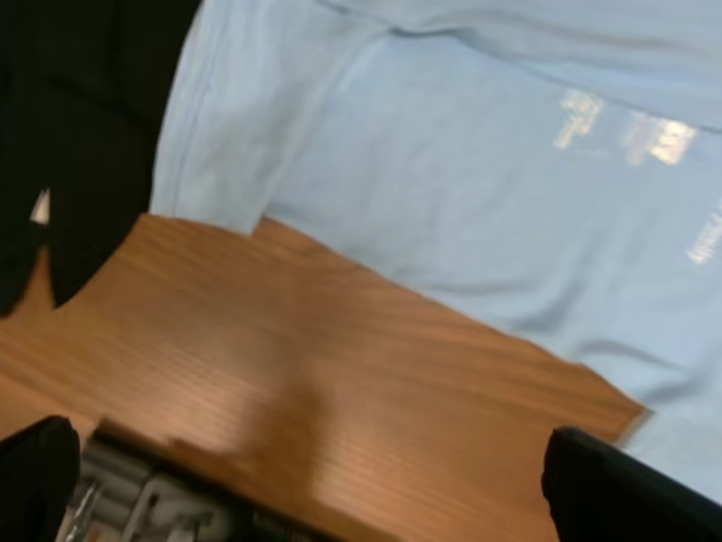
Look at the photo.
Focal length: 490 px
on the wrist cam picture how far up or down is the black garment at (11, 122) from where the fingers aim
=> 0.8 inches up.
Along the gripper's forward direction, how far do the fingertips have left to the shirt at (510, 151)?
=> 10.0 inches.
lateral/vertical alignment correction for the shirt at (510, 151)
=> 5.1 inches to the right and 0.1 inches up.
Camera-to-black garment at (11, 122) range?
=> 12.2 inches.
Operator question: is the black garment at (11, 122) to the gripper's left in this view? Yes or no?
=> Yes.
